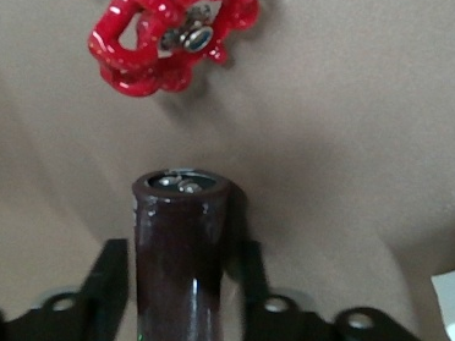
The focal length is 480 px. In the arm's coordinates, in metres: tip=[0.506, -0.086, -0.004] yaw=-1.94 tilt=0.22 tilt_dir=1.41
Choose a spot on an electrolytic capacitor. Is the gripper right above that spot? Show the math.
Electrolytic capacitor: at (181, 282)
Spot straight below the gripper: (180, 283)
Gap right in the picture ≈ 0.008 m
Gap up in the picture ≈ 0.015 m
Picture right, in the arm's axes = (cos(yaw), sin(yaw)) = (cos(-1.94), sin(-1.94)) = (-0.361, -0.933)
Picture up, in the arm's axes = (-sin(yaw), cos(yaw)) = (0.933, -0.361)
Move = gap right · picture right + gap up · picture up = 0.008 · (-0.361, -0.933) + 0.015 · (0.933, -0.361) = (0.011, -0.013) m
New position = tip + move = (0.506, -0.086) + (0.011, -0.013) = (0.517, -0.099) m
Distance to move = √(0.011² + (-0.013)²) = 0.017 m
Lined up (within 0.02 m)? 0.017 < 0.02, so yes
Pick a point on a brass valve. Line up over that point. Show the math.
Brass valve: at (170, 26)
Spot straight below the gripper: (180, 283)
Gap right in the picture ≈ 0.012 m (measured in the arm's xy plane; from this camera angle, the point appears left of the landing spot)
Gap up in the picture ≈ 0.087 m
Picture right, in the arm's axes = (cos(yaw), sin(yaw)) = (cos(-1.94), sin(-1.94)) = (-0.361, -0.933)
Picture up, in the arm's axes = (-sin(yaw), cos(yaw)) = (0.933, -0.361)
Move = gap right · picture right + gap up · picture up = 0.012 · (-0.361, -0.933) + 0.087 · (0.933, -0.361) = (0.077, -0.043) m
New position = tip + move = (0.506, -0.086) + (0.077, -0.043) = (0.583, -0.129) m
Distance to move = √(0.077² + (-0.043)²) = 0.088 m
Lined up before moving (within 0.02 m)? 0.088 ≥ 0.02, so no
